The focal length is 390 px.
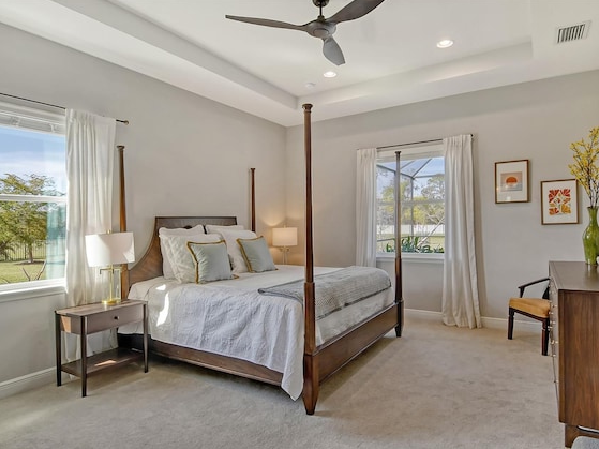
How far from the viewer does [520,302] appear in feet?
12.4

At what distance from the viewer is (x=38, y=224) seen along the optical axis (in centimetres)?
321

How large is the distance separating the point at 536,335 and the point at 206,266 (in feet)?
11.6

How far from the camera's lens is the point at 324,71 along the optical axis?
14.3 ft

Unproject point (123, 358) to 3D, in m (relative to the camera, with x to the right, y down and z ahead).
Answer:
(-1.46, 1.11, 3.25)

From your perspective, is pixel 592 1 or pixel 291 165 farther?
pixel 291 165

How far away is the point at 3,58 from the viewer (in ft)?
9.70

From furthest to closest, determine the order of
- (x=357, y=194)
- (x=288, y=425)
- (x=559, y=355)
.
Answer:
(x=357, y=194)
(x=288, y=425)
(x=559, y=355)

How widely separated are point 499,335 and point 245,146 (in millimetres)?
3849

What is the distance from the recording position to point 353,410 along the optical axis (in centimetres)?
256

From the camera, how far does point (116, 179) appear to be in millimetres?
3698

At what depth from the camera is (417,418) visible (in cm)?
245

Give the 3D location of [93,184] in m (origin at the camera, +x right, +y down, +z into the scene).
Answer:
(-1.80, -0.35, 3.43)

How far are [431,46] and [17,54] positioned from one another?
3.55m

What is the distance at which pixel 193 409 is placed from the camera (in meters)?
2.62

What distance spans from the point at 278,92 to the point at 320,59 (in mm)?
978

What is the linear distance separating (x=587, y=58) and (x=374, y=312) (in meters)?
3.17

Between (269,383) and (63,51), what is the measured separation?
10.4ft

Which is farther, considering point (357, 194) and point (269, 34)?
point (357, 194)

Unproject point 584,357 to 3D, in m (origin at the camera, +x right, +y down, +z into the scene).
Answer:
(1.41, 0.66, 1.89)

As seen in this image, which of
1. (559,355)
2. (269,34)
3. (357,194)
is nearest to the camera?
(559,355)

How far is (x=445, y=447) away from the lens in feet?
6.95

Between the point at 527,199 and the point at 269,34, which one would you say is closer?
the point at 269,34
